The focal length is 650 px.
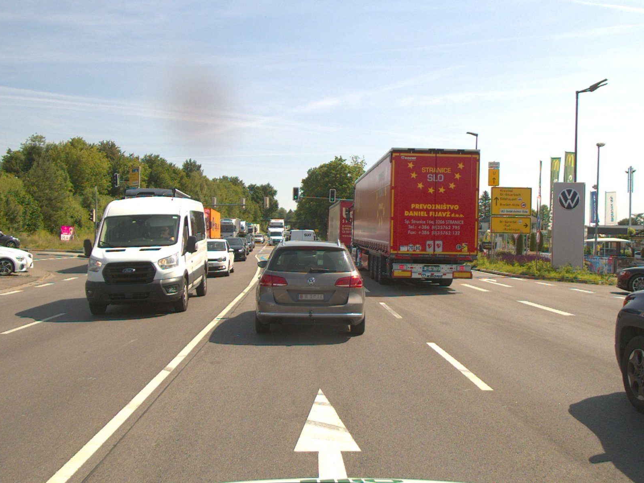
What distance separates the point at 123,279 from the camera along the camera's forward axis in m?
13.7

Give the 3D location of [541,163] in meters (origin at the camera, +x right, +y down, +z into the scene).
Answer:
(20.42, -6.90, 60.61)

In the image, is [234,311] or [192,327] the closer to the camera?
[192,327]

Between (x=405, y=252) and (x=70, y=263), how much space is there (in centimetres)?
2521

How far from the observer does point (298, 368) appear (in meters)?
7.56

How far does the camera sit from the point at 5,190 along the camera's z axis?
6275cm

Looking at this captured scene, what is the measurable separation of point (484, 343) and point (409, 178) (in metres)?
9.44

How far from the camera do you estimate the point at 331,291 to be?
31.0ft

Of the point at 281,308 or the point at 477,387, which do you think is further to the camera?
the point at 281,308

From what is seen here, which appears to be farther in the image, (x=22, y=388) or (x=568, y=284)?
(x=568, y=284)

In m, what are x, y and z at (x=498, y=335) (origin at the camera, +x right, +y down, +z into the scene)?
(2.82, 1.43, 10.44)

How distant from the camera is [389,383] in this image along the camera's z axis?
6.89 metres

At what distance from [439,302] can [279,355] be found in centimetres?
797

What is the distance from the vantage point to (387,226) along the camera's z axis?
19.4 meters

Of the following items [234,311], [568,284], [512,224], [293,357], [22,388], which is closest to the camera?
[22,388]

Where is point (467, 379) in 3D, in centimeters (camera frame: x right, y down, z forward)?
(160, 145, 715)

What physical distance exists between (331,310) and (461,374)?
246 centimetres

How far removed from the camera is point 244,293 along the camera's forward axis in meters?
17.9

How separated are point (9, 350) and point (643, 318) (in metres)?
8.12

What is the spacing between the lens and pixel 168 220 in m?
15.0

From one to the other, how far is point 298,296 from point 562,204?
73.6ft

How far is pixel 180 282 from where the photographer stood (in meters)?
13.9

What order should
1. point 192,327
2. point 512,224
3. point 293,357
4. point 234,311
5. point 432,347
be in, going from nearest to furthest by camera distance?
point 293,357
point 432,347
point 192,327
point 234,311
point 512,224
